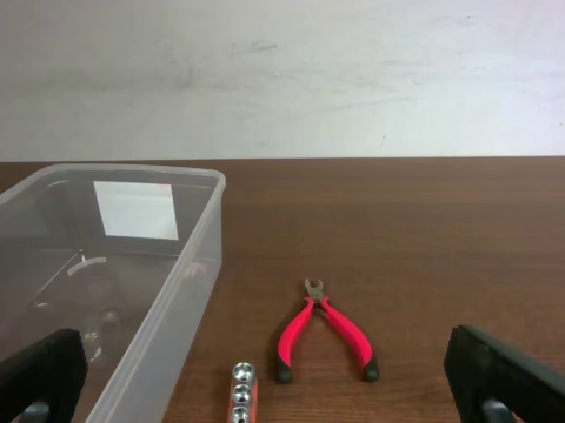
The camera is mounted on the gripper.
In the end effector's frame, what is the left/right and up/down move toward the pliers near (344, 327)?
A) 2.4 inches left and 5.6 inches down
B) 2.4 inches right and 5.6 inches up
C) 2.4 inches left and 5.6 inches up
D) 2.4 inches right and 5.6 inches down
D)
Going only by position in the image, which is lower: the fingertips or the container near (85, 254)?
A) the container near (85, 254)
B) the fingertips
B)
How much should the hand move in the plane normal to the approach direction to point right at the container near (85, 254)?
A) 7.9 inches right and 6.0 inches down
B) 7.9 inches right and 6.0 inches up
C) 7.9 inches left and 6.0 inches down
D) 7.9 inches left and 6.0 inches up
C)
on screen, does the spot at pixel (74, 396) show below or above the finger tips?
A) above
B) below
B)
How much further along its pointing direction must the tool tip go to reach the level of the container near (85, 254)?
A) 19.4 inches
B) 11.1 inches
B)
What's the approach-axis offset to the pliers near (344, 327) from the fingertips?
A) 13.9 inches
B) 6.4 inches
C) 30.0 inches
B)
